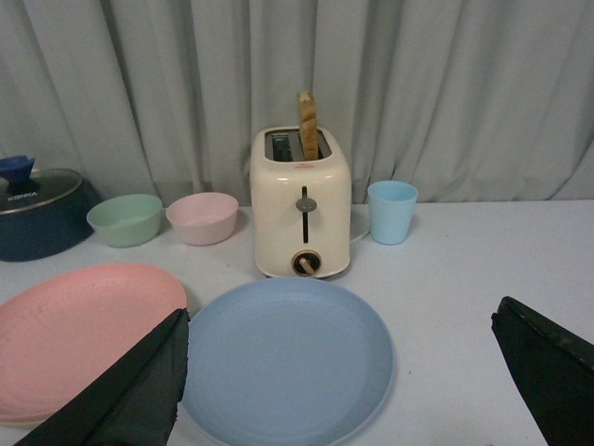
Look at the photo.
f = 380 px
The range offset of the point at [250, 218] beyond the blue plate at [285, 364] is 11.7 inches.
Seen from the camera, the pink plate at [79, 326] lies at a depth of 17.7 inches.
Taking depth into account, the blue plate at [285, 364] and the point at [71, 190] are 17.8 inches apart.
Measured point to point, the point at [200, 111] and the pink plate at [79, 326] are 14.3 inches apart.
